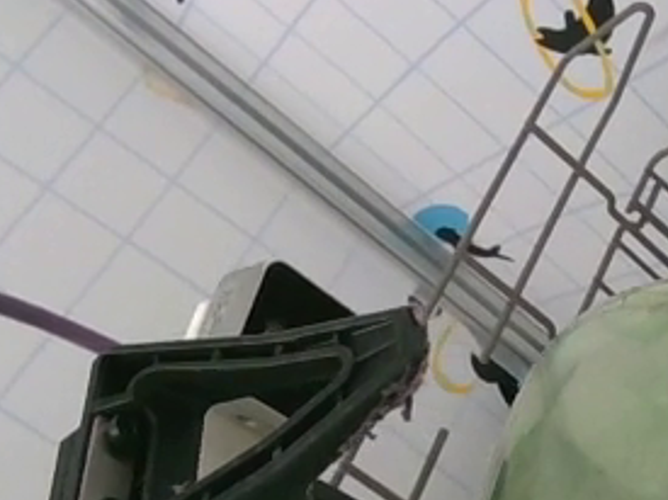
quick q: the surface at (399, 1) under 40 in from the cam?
yes
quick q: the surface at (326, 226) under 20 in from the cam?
no
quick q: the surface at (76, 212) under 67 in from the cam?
yes
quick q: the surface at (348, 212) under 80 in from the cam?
yes
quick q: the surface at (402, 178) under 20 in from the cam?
no
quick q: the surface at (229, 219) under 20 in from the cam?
no
